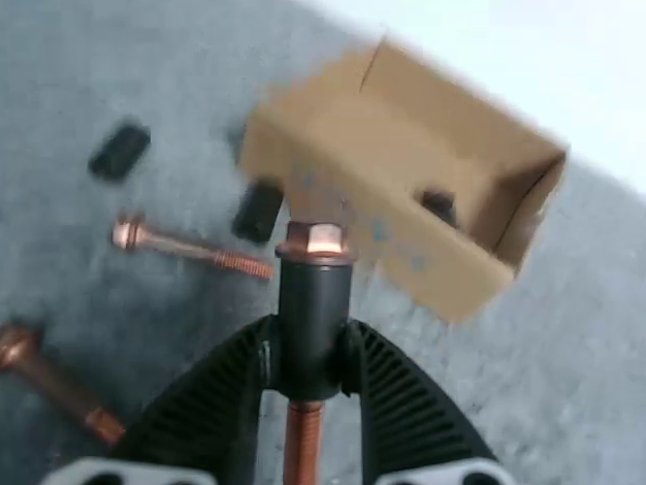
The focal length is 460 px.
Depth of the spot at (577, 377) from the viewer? It's about 24.9 cm away.
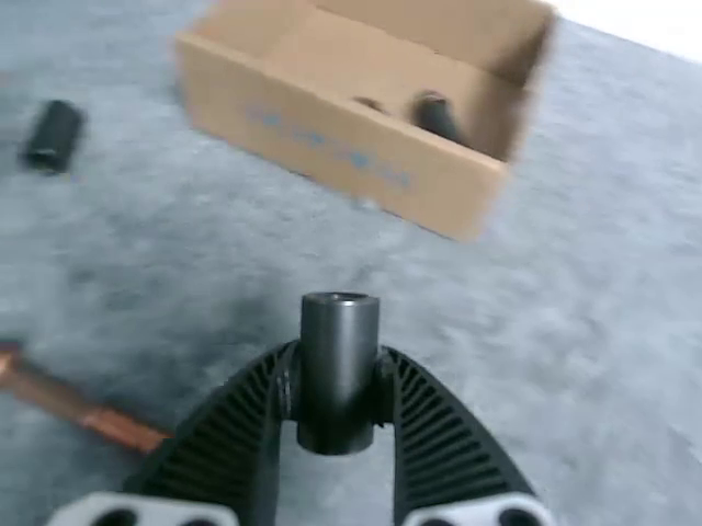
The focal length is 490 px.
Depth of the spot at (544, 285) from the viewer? It's about 22.7 cm away.
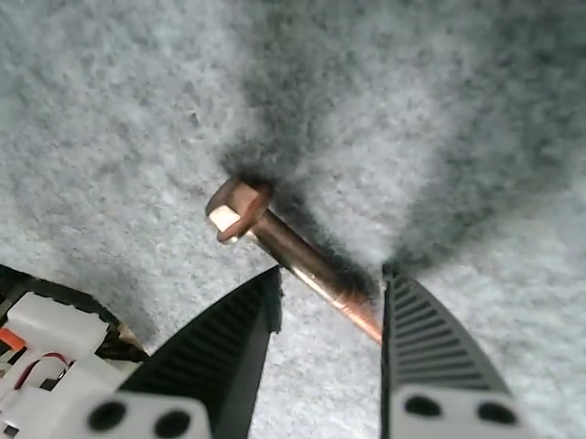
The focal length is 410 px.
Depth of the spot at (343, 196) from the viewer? It's about 10.1 cm away.
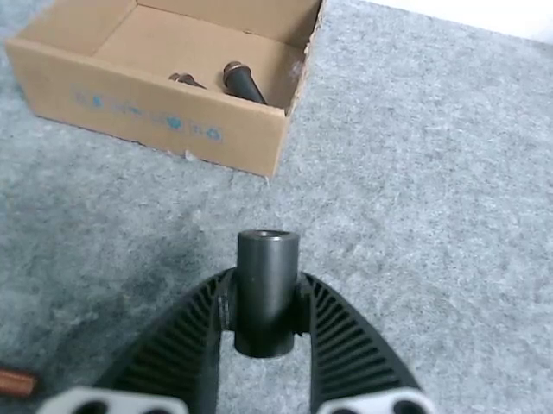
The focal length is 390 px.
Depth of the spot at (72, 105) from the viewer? It's about 22.0 cm away.
